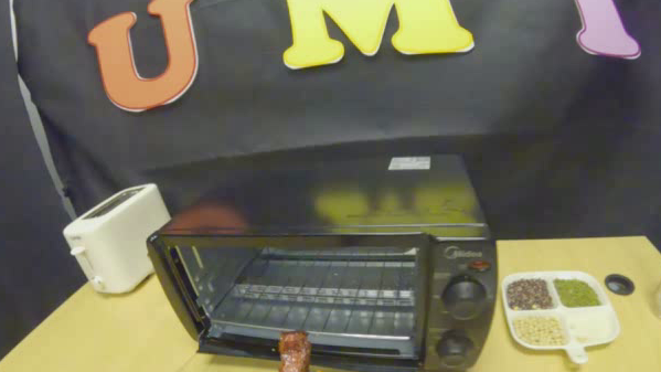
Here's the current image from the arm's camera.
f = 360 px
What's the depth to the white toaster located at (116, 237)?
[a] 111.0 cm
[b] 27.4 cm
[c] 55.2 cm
c
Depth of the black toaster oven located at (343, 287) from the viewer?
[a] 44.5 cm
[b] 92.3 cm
a
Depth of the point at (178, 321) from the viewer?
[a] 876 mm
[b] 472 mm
b
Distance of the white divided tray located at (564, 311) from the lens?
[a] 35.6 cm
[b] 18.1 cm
a
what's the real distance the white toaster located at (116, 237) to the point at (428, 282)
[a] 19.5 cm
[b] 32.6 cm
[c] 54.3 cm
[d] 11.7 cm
c
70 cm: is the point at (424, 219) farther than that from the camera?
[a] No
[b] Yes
a
